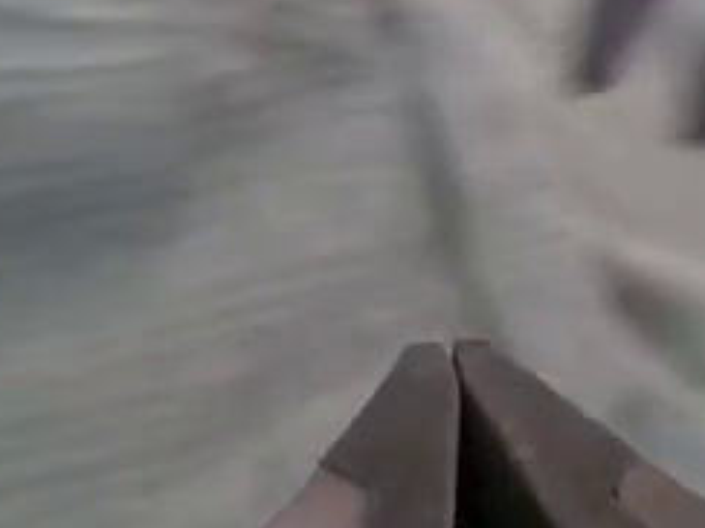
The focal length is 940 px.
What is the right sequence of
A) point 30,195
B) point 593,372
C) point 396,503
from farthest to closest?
point 593,372, point 30,195, point 396,503

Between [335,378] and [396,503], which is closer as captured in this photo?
[396,503]

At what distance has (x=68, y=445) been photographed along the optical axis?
0.636 ft

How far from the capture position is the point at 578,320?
26.7 cm

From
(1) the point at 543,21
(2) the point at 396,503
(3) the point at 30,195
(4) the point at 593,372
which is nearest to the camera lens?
(2) the point at 396,503

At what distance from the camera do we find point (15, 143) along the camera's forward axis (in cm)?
20.8

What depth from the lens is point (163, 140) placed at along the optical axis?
0.223 metres

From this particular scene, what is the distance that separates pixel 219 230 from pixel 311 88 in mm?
51

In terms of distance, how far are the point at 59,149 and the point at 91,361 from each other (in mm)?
49

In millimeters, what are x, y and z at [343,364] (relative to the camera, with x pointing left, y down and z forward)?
(2, 24, 229)

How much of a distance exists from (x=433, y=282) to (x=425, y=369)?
5.93 inches

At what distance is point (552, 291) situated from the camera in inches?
10.42

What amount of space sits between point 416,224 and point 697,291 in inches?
3.94

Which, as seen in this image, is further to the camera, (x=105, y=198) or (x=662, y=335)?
(x=662, y=335)

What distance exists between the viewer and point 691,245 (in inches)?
12.09

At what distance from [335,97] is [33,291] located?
0.096 m

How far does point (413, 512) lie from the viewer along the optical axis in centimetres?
6.8

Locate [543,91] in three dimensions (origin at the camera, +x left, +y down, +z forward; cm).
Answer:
(-6.3, -5.7, 30.8)

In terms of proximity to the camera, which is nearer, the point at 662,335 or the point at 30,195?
the point at 30,195

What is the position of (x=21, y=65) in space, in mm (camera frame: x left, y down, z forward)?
(74, -45, 211)

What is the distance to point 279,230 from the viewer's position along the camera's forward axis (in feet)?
0.762

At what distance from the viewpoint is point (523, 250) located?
0.264 meters

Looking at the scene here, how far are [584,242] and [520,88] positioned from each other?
0.182 ft
